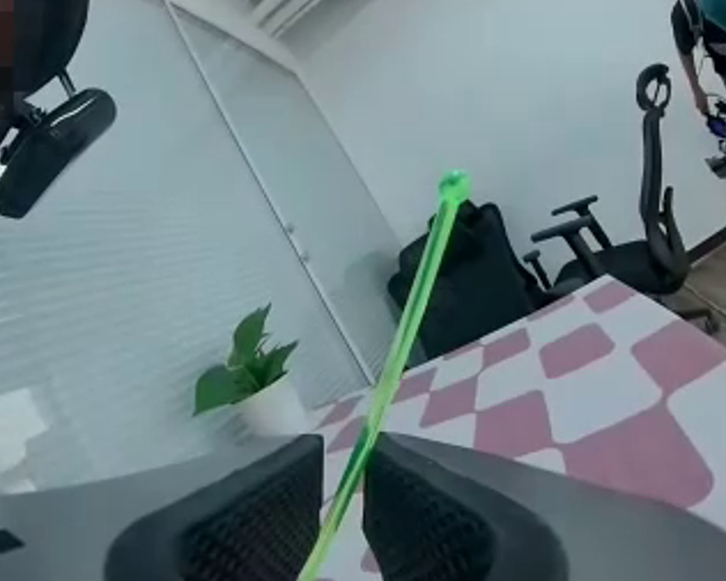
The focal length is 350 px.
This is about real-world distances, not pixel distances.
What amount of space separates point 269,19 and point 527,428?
2578 mm

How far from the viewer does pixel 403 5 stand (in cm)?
195.1

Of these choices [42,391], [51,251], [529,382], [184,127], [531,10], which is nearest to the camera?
[529,382]

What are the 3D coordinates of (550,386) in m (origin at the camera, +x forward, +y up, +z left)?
(0.287, -0.087, -0.165)

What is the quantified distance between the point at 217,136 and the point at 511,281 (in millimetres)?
1125

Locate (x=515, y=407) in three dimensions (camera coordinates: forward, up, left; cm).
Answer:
(29.2, -10.4, -13.5)

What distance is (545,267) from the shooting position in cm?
199.6

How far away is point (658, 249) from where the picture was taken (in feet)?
3.543

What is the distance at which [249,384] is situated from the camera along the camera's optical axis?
20.44 inches

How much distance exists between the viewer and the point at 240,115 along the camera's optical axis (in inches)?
45.84

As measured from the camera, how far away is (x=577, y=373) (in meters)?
0.278

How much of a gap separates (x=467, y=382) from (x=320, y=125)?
6.320ft

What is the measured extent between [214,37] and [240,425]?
1648 mm

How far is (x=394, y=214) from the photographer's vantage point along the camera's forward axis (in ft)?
7.444

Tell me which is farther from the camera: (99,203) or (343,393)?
(343,393)

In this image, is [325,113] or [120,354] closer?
[120,354]

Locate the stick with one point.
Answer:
(403, 341)

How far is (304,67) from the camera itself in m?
2.286
